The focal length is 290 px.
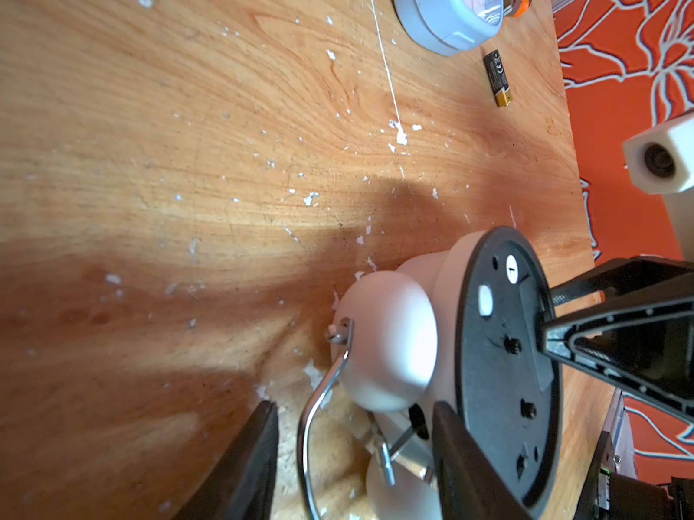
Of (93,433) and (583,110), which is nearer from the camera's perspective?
(93,433)

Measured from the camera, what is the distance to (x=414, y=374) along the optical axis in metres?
0.09

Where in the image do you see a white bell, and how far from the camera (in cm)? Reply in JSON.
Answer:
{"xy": [387, 342], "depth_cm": 9.6}

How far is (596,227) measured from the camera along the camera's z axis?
56.8 centimetres

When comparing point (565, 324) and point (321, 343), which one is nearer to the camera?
point (321, 343)

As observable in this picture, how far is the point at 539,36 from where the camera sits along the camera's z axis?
44.8 centimetres

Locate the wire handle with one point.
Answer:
(305, 426)

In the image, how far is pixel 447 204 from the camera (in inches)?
8.03

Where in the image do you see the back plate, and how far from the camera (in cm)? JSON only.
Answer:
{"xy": [504, 382], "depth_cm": 11.1}

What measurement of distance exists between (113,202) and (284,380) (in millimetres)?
77

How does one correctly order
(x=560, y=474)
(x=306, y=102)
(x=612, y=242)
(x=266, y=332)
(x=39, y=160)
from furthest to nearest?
(x=612, y=242) > (x=560, y=474) > (x=306, y=102) > (x=266, y=332) > (x=39, y=160)

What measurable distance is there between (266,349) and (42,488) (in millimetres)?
58

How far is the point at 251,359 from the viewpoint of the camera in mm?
106

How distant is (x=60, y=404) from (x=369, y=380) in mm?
81

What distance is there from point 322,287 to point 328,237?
0.070ft

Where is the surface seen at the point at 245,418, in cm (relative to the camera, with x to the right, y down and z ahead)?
(-3.4, 5.0, 10.3)

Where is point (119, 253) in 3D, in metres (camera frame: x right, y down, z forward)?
(-0.063, -0.002, 0.086)

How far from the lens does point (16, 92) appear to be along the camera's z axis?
0.249 ft

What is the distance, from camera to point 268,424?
87 mm

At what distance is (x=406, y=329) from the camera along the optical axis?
0.10 metres
